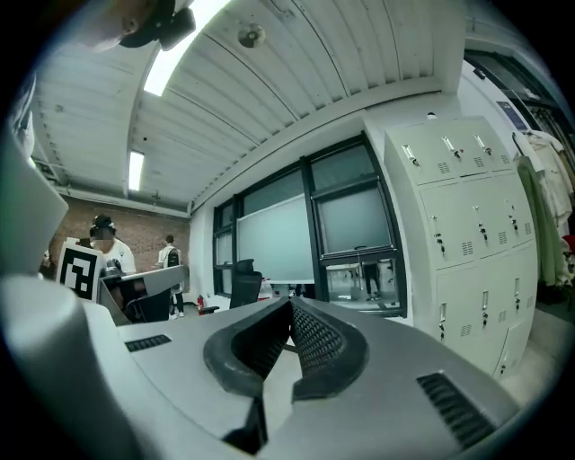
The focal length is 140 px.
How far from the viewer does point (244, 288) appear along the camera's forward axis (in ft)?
4.448

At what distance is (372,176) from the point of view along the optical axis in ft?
4.246

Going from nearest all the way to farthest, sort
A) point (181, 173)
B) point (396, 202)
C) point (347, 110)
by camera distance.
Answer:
point (396, 202)
point (347, 110)
point (181, 173)

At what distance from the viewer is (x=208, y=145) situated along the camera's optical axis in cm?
173.0

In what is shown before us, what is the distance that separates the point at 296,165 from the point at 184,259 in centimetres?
380.4

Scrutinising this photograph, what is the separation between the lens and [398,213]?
1.064 meters

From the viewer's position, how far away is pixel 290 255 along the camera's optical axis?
1.859 m

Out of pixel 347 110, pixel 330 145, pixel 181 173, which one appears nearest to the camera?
pixel 347 110

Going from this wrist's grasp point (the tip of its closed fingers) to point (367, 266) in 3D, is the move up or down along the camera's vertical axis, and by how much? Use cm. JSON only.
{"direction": "down", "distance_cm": 34.2}

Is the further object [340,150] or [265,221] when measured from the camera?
[265,221]

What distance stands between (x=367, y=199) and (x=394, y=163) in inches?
28.06

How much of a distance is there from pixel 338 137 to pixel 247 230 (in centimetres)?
208.8

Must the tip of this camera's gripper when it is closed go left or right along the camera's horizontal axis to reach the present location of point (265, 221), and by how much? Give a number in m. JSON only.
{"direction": "left", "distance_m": 0.394}

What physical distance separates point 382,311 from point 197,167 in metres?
3.546

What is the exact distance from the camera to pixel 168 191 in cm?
263.6

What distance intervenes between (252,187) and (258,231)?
2.952 ft

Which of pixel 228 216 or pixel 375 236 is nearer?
pixel 375 236

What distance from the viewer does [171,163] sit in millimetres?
1858

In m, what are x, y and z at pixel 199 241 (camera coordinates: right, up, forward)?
(-2.247, -0.264, 2.996)

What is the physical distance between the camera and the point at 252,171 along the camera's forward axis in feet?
6.917

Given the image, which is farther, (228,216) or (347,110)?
(228,216)

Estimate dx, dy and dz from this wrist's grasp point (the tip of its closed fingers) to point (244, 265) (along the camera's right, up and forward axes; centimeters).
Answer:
(-47.9, -32.5, 129.7)

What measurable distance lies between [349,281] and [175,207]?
15.026ft

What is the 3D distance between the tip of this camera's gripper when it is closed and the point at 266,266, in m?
2.074

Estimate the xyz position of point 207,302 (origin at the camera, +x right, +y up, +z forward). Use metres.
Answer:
(-1.776, -1.560, 2.491)

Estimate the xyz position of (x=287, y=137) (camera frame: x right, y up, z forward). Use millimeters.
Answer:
(-38, 1297, 1664)

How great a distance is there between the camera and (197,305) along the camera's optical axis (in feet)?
9.138
